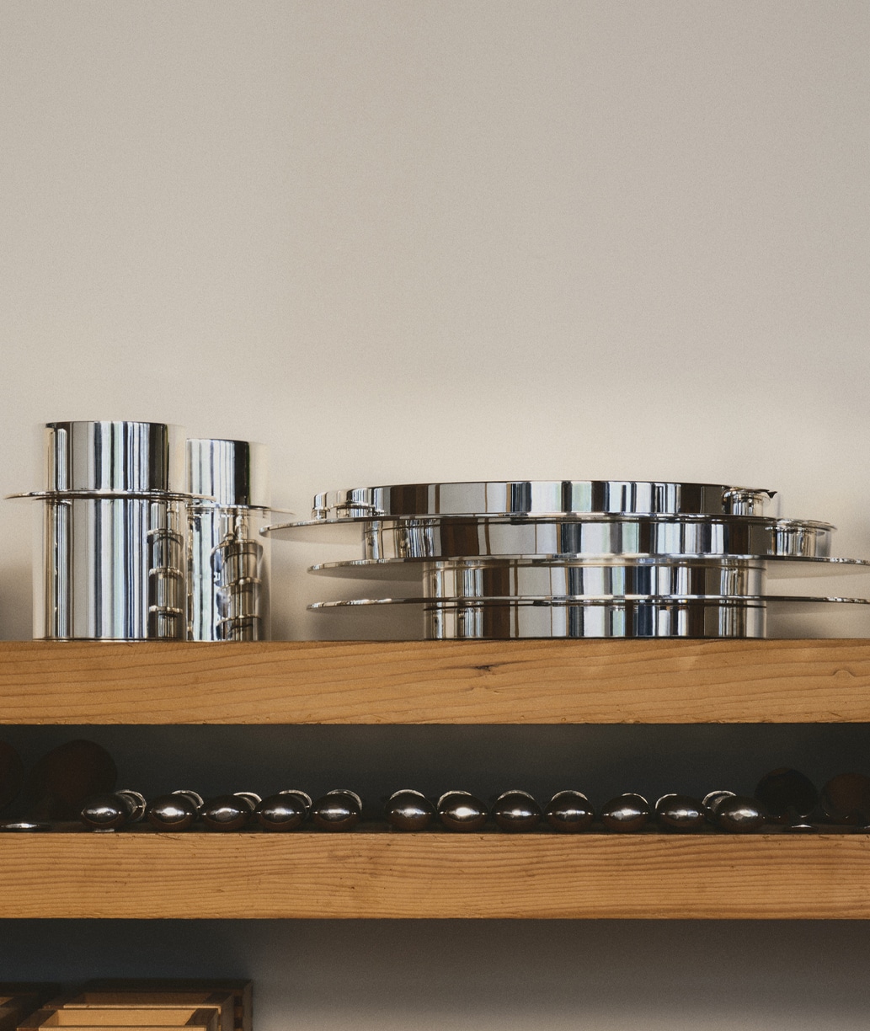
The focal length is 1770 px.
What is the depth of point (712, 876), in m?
1.119
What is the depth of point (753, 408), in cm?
141.8
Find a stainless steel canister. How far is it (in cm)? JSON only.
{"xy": [110, 532], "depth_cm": 119.8}
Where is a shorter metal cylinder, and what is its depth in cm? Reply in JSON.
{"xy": [226, 540], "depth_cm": 131.2}
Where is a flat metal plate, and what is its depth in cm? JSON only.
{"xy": [542, 500], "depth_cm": 115.3}
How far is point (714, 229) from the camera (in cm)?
143.3
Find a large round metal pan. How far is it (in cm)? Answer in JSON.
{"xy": [574, 536], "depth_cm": 114.9}
